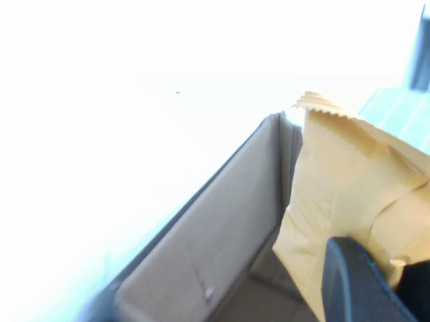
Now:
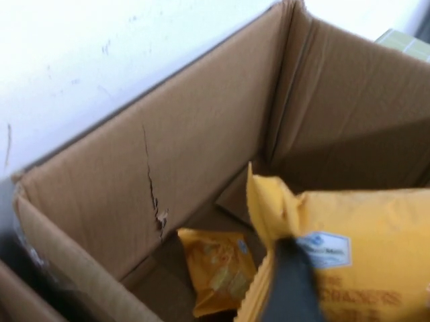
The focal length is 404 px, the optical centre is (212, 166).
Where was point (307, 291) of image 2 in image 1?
on the gripper
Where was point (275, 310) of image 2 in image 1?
on the gripper
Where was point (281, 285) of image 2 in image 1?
on the gripper
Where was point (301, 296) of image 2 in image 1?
on the gripper
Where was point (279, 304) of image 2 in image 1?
on the gripper
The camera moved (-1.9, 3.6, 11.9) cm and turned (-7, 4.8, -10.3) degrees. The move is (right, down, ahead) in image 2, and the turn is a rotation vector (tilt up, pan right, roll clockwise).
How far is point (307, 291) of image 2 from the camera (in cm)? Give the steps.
In image 1: it moves with the camera, so can't triangulate
Depth by eye: about 8.2 cm
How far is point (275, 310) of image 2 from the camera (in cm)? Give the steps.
In image 1: it moves with the camera, so can't triangulate
Depth by eye: about 7.5 cm
